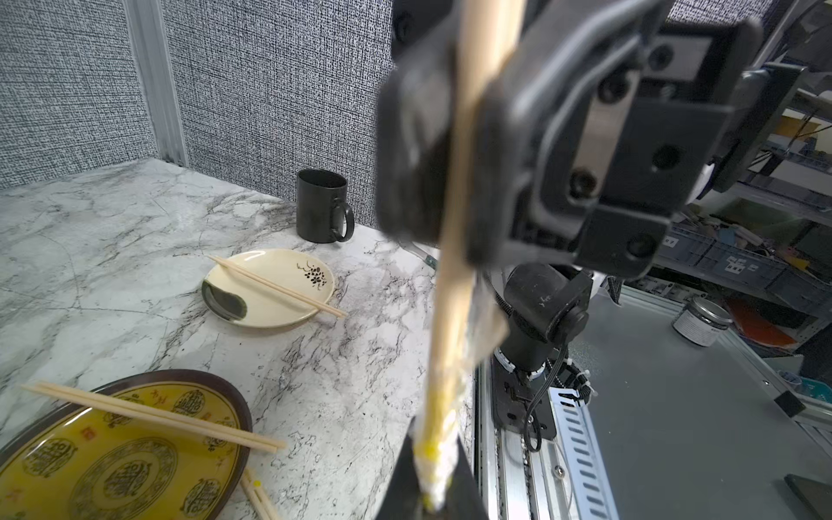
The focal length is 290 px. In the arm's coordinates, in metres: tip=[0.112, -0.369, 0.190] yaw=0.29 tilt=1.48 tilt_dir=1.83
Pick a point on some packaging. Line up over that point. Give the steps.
Packaging: pixel (444, 423)
Spot straight below the gripper: below the picture
Gap right in the picture ≈ -0.005 m
Gap up in the picture ≈ -0.018 m, ignoring height (the point only appears above the landing spot because of the viewpoint)
Picture right, in the arm's axes = (cos(yaw), sin(yaw)) = (cos(0.29), sin(0.29)) = (0.958, 0.286)
Picture up, in the arm's axes = (-sin(yaw), cos(yaw)) = (-0.286, 0.958)
Move = gap right × picture right + gap up × picture up = -0.005 × (0.958, 0.286) + (-0.018) × (-0.286, 0.958) = (0.000, -0.019) m
Target = tip + move = (0.112, -0.369) + (0.000, -0.019) = (0.112, -0.388) m
Length of the move = √(0.000² + (-0.019)²) = 0.019 m
Lined up to begin with (within 0.02 m)? 0.019 < 0.02, so yes
